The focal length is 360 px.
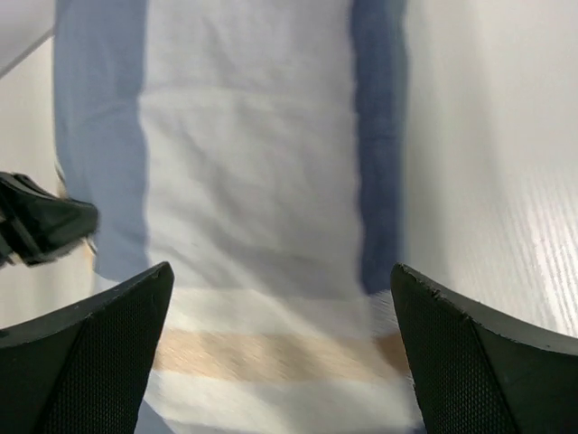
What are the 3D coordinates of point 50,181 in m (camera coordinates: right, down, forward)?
(-0.410, -0.063, 0.593)

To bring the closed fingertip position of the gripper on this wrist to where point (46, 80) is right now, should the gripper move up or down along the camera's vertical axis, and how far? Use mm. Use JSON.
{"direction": "up", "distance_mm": 264}

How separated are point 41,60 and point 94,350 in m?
0.734

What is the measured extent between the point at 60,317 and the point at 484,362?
0.339 feet

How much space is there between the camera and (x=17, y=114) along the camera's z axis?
25.80 inches

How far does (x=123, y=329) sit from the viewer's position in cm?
10.4

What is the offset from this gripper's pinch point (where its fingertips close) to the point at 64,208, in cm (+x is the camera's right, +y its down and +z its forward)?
(-23.3, -3.1, 21.6)

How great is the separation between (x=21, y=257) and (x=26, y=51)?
0.497 metres

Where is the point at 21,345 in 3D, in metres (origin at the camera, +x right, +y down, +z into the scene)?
(-0.052, 0.025, 0.067)

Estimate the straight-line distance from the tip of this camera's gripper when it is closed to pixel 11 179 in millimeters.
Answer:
359

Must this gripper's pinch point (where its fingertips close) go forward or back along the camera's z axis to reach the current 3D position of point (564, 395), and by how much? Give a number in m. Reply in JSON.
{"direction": "back", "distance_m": 0.093}

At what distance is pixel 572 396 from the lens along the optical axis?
0.055m

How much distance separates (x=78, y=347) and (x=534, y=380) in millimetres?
96

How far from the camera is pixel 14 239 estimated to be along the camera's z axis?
34.3cm

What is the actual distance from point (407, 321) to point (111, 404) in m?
0.100

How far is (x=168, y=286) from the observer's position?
14.4cm

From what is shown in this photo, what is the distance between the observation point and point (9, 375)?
62 mm

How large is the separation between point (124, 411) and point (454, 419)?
0.095 m

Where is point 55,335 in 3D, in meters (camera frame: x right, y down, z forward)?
(-0.051, 0.026, 0.076)

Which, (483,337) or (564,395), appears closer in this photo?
(564,395)

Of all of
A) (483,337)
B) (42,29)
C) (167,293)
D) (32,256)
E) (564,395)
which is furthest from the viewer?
(42,29)

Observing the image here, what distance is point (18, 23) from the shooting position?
572 mm

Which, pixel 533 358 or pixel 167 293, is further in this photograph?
pixel 167 293

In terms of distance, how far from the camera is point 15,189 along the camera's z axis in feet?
1.147

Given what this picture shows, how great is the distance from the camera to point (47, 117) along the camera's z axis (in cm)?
60.6

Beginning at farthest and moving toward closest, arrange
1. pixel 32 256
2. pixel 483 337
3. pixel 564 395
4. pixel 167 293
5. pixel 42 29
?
1. pixel 42 29
2. pixel 32 256
3. pixel 167 293
4. pixel 483 337
5. pixel 564 395
